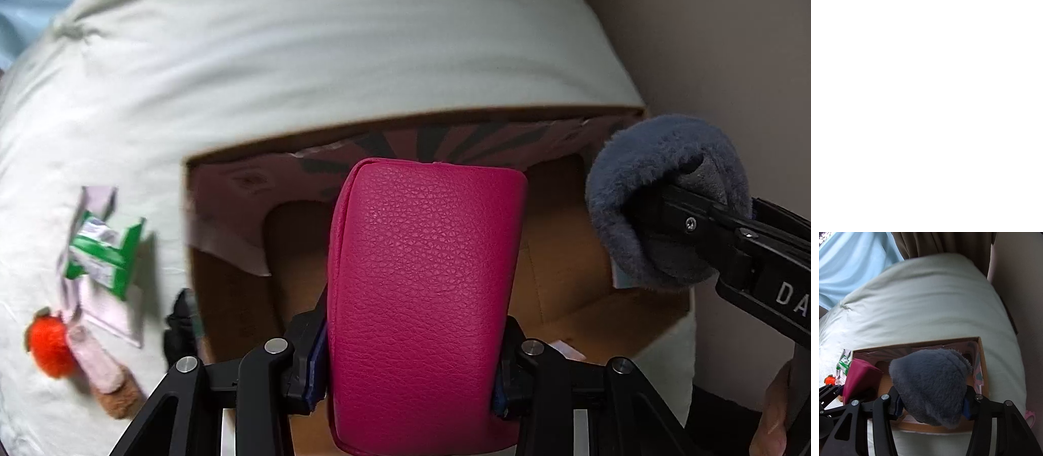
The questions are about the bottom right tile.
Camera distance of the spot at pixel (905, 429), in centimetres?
Looks like 13.3 centimetres.
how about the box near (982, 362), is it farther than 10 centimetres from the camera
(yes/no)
yes
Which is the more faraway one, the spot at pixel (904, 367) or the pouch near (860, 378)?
The pouch near (860, 378) is more distant.
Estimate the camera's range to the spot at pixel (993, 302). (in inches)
About 10.7 inches.
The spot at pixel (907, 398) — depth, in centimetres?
Its depth is about 8.0 centimetres.
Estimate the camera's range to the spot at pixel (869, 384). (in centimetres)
13.1 centimetres.
